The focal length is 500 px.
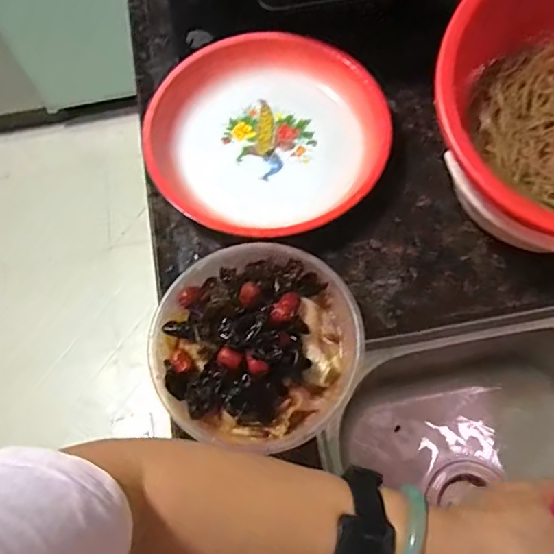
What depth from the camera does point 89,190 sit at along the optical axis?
5.424 feet

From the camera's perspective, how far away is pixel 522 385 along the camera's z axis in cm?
65.5

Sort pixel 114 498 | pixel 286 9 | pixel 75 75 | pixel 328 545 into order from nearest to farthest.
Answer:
pixel 114 498
pixel 328 545
pixel 286 9
pixel 75 75

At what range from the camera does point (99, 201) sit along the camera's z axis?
1639 millimetres

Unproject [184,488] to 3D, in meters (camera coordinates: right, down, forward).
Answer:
(-0.049, 0.113, 0.268)

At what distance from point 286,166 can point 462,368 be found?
344 mm

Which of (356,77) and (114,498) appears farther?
(356,77)

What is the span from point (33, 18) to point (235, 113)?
3.903 feet

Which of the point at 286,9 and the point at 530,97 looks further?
the point at 286,9

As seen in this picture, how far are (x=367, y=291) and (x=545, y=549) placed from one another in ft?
0.885

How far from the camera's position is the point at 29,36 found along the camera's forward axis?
59.01 inches

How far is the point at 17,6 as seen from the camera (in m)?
1.379

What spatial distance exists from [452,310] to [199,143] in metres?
0.341

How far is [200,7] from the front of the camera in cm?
67.7

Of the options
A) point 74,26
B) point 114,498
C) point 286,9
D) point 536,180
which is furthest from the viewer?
point 74,26

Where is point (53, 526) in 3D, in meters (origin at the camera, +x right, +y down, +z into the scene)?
(-0.086, 0.097, 0.194)

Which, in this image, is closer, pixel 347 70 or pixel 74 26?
pixel 347 70

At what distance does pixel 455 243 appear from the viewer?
0.543 meters

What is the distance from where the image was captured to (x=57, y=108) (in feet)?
5.258

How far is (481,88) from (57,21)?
1.406 m

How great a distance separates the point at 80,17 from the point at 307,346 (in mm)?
1471

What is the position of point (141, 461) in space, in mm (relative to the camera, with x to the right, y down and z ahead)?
(-72, 98, 266)

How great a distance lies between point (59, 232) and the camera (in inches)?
65.98
